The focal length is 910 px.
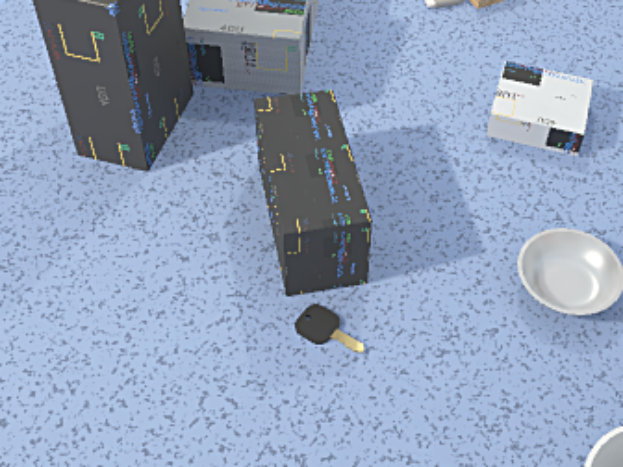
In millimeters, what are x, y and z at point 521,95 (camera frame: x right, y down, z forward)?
(179, -118, 761)

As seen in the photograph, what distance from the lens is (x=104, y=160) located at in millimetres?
749

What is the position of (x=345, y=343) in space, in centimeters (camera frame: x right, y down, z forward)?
(2.4, 7.7, 63.9)

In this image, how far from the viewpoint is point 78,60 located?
66.7cm

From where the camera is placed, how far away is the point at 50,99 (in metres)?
0.80

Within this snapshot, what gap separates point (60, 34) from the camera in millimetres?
652

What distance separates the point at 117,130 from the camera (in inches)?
28.15

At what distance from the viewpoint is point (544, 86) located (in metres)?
0.77

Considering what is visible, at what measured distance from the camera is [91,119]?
714 millimetres

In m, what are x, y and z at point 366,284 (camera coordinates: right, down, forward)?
(0.041, 0.038, 0.674)

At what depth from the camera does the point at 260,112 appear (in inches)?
26.82

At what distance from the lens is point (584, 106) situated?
2.470 feet

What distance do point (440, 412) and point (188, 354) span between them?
0.18m
